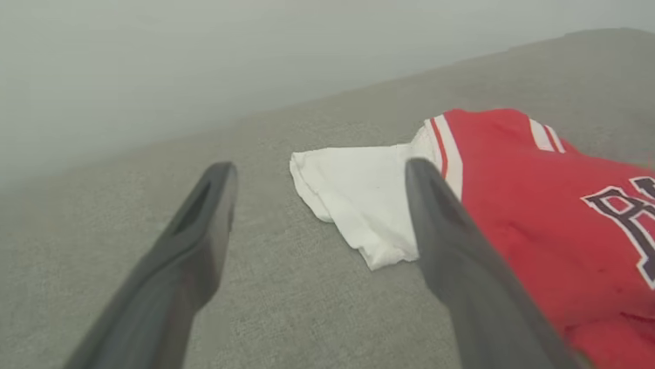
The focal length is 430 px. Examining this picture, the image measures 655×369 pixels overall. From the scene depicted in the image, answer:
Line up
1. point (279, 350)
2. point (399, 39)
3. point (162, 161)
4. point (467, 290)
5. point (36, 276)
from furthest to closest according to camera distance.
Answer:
point (399, 39) → point (162, 161) → point (36, 276) → point (279, 350) → point (467, 290)

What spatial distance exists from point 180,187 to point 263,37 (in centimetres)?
28.8

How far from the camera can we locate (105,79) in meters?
0.50

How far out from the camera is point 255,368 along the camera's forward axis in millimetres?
227

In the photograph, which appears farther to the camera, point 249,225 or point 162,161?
point 162,161

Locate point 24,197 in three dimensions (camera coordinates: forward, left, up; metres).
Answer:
(0.349, 0.245, -0.011)

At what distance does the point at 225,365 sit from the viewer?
0.751ft

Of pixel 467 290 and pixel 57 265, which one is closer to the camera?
pixel 467 290

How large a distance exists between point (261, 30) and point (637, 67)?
0.45 m

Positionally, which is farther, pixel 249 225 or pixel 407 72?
pixel 407 72

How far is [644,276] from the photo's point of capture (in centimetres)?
18.2

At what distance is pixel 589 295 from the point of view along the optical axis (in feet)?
0.65

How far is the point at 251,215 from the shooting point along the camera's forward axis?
30.6 centimetres

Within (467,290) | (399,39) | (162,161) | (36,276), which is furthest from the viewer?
(399,39)

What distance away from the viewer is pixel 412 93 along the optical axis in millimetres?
433

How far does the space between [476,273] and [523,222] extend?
0.17 m

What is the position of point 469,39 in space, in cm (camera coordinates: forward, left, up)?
(69.4, -23.9, 24.4)

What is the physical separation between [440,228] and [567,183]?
188mm

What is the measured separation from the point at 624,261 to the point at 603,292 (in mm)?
17

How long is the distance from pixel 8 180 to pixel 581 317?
0.61 meters

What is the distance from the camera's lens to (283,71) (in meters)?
0.59

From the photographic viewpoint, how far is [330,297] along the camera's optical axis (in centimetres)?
25.4

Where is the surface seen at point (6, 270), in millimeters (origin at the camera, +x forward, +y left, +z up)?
(286, 211, -57)
